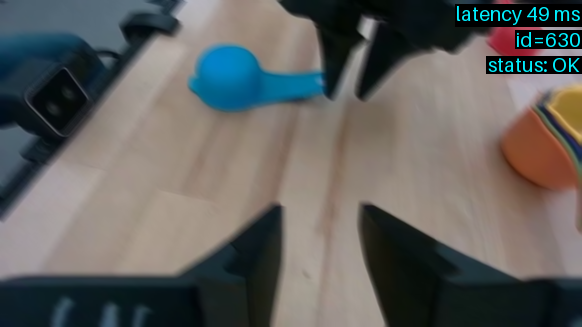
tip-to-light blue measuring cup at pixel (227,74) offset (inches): 2.6 left, 1.5 up, 6.8 forward
